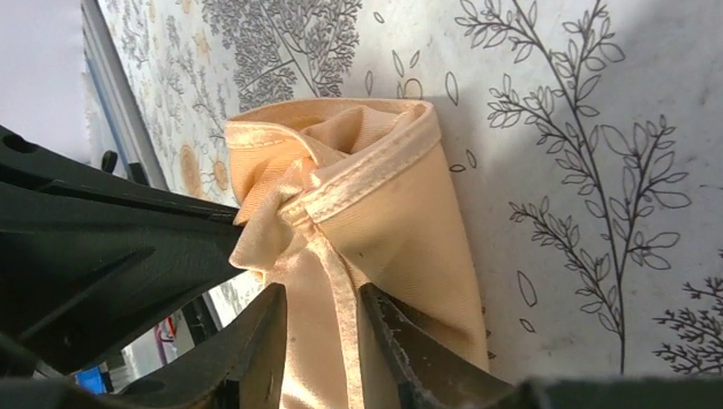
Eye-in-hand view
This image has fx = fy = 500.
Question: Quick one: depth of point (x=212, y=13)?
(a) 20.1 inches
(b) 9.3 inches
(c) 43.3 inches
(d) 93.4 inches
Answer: (b) 9.3 inches

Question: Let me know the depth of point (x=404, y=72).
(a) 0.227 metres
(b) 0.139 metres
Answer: (b) 0.139 metres

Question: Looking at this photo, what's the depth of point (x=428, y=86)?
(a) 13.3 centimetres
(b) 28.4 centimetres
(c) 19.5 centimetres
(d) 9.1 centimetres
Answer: (a) 13.3 centimetres

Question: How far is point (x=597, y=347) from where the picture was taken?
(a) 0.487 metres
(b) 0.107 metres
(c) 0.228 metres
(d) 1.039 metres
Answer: (b) 0.107 metres

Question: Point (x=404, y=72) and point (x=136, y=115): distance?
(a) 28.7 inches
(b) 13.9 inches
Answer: (b) 13.9 inches

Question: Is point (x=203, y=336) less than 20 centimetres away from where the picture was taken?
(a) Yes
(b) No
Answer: (b) No

